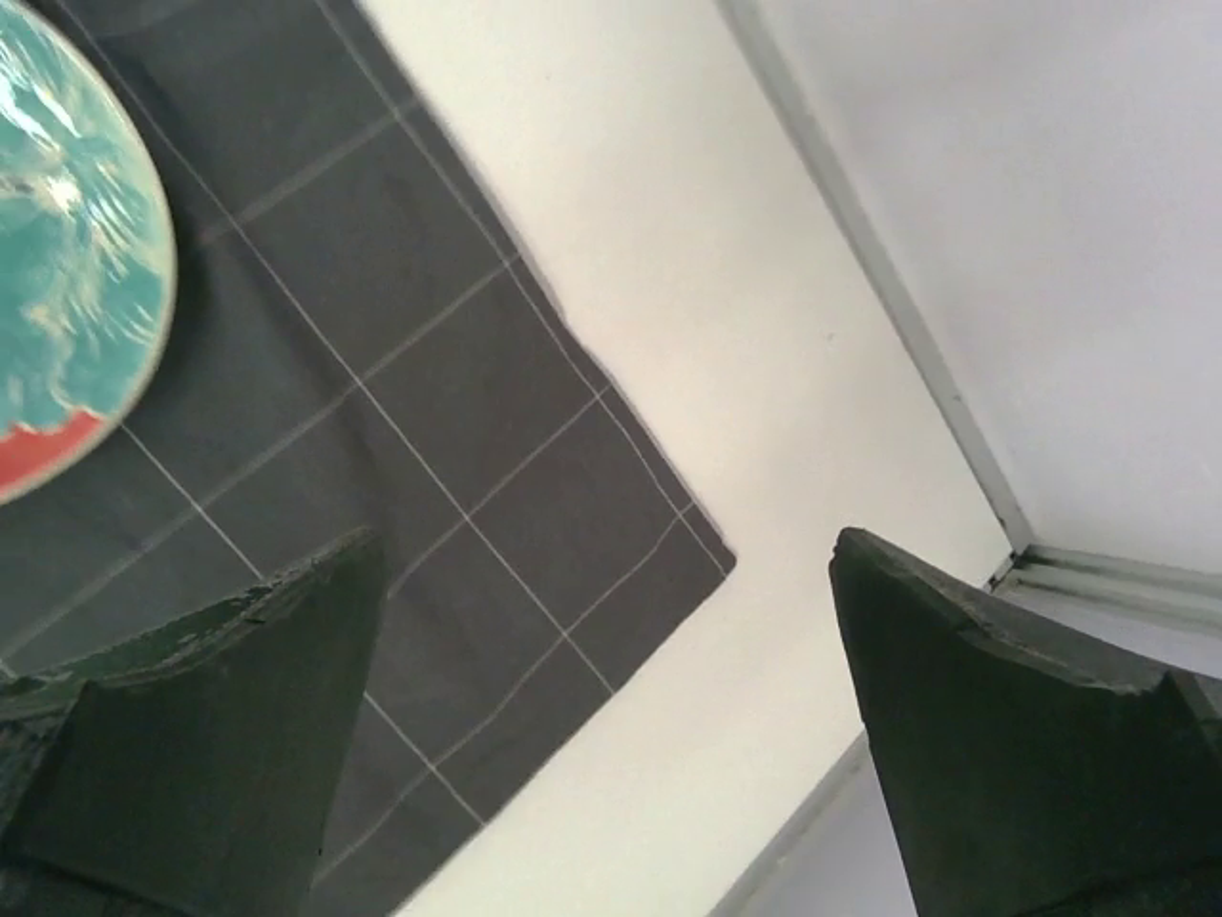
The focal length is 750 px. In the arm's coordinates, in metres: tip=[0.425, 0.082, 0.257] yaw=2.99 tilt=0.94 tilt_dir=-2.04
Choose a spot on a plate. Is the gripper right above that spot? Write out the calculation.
Plate: at (86, 234)
Spot straight below the gripper: (414, 482)
Gap right in the image ≈ -0.134 m
Gap up in the image ≈ 0.105 m
Image right, in the arm's axes = (cos(yaw), sin(yaw)) = (cos(2.99), sin(2.99)) = (-0.989, 0.151)
Image up, in the arm's axes = (-sin(yaw), cos(yaw)) = (-0.151, -0.989)
Move = gap right × image right + gap up × image up = -0.134 × (-0.989, 0.151) + 0.105 × (-0.151, -0.989) = (0.117, -0.124) m
Goal = tip + move = (0.425, 0.082) + (0.117, -0.124) = (0.542, -0.042) m
Length of the move = √(0.117² + (-0.124)²) = 0.170 m
Lined up (within 0.02 m)? 0.170 ≥ 0.02, so no
